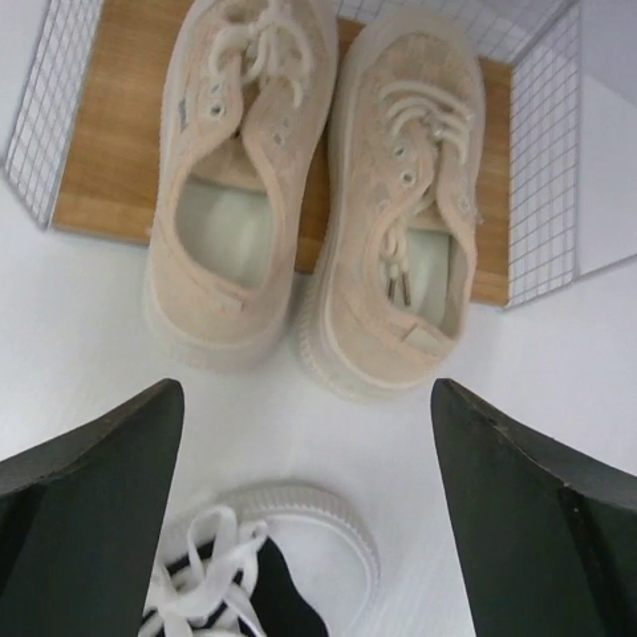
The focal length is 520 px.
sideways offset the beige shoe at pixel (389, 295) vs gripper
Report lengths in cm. right: 3.8
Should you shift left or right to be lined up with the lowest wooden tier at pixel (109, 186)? left
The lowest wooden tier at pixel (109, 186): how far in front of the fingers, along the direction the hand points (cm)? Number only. 17.7
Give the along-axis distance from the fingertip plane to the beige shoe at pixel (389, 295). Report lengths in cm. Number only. 9.5
